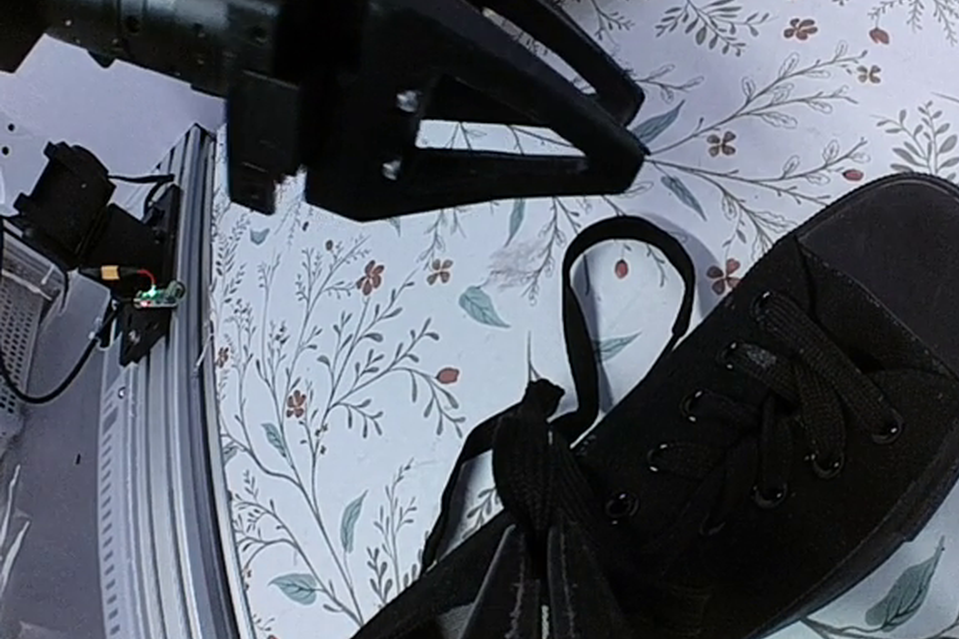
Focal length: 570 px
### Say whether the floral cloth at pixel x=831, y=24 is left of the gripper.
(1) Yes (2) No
(2)

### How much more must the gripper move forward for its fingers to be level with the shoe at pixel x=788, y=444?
2.8 cm.

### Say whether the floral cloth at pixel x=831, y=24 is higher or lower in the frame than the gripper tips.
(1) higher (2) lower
(1)

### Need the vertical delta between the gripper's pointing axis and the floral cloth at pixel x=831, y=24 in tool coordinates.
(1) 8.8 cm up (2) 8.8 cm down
(1)

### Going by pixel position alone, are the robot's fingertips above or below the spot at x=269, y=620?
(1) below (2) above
(2)

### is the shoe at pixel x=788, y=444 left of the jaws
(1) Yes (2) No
(2)

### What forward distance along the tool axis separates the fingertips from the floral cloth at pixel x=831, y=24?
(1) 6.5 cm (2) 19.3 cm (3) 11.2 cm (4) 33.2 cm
(2)

